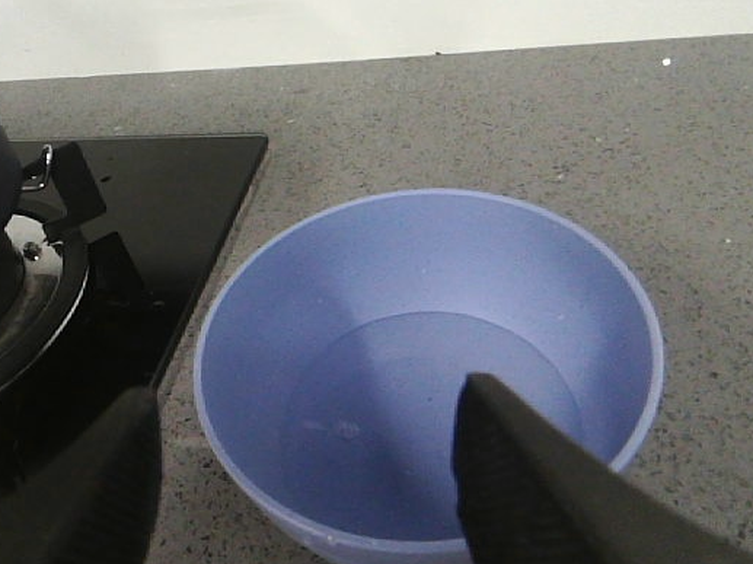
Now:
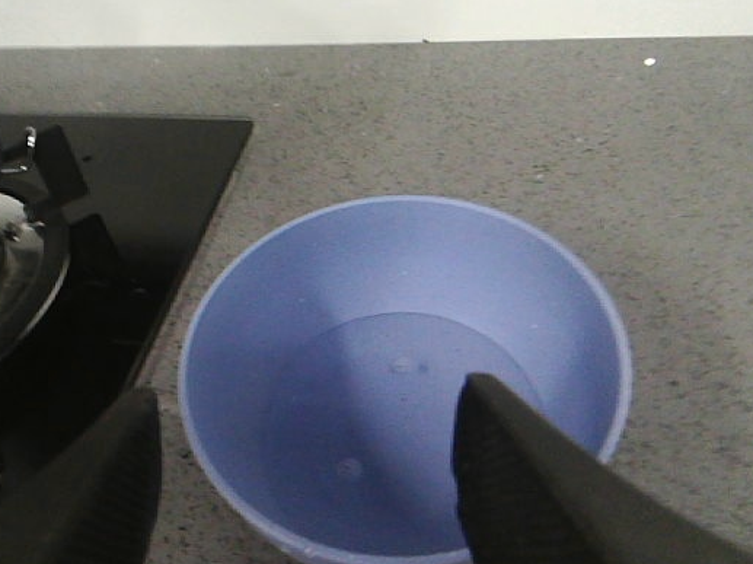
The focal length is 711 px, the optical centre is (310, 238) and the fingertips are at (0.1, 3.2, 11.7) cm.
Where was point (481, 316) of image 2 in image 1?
[506, 312]
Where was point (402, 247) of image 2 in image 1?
[420, 243]
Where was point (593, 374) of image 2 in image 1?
[625, 366]
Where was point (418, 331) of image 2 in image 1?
[442, 330]
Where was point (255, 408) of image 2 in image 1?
[275, 412]
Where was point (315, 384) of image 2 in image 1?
[337, 386]
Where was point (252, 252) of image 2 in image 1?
[264, 252]
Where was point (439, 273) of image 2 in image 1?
[460, 269]
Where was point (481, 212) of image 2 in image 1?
[501, 201]
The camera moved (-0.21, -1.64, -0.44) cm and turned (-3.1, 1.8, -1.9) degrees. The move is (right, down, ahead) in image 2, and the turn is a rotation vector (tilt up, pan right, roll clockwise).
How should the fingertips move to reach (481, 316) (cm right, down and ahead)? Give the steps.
In image 1: (506, 312)
Lens distortion: small
Corrected for the turn = (506, 312) rotated by (3.1, -1.8, 1.9) degrees = (479, 279)
Parallax in y = 279 - 316 = -37 px
Pixels from centre = 279 - 238 = 41 px
Depth = (focal length * move down - pixels from centre * move ahead) / parallax = (711 * (-1.64) - 41 * (-0.44)) / (-37) = (-1166.04 - (-18.04)) / (-37) = -1148 / (-37) = 31.0 cm
Right of the camera = (x - centre x) * depth / focal length = (481 - 310) * 31.0 / 711 = 7.5 cm
Down from the camera = (y - centre y) * depth / focal length = (316 - 238) * 31.0 / 711 = 3.4 cm
Offset = (right, down, depth) - fingertips = (7.5, 3.4, 31.0) - (0.1, 3.2, 11.7) = (7.4, 0.2, 19.3) cm
Between the fingers? no
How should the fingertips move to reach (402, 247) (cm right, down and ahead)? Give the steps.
In image 1: (420, 243)
Lens distortion: small
Corrected for the turn = (420, 243) rotated by (3.1, -1.8, 1.9) degrees = (398, 208)
Parallax in y = 208 - 247 = -39 px
Pixels from centre = 208 - 238 = -30 px
Depth = (focal length * move down - pixels from centre * move ahead) / parallax = (711 * (-1.64) - (-30) * (-0.44)) / (-39) = (-1166.04 - 13.2) / (-39) = -1179.24 / (-39) = 30.2 cm
Right of the camera = (x - centre x) * depth / focal length = (402 - 310) * 30.2 / 711 = 3.9 cm
Down from the camera = (y - centre y) * depth / focal length = (247 - 238) * 30.2 / 711 = 0.4 cm
Offset = (right, down, depth) - fingertips = (3.9, 0.4, 30.2) - (0.1, 3.2, 11.7) = (3.8, -2.8, 18.5) cm
Between the fingers? no
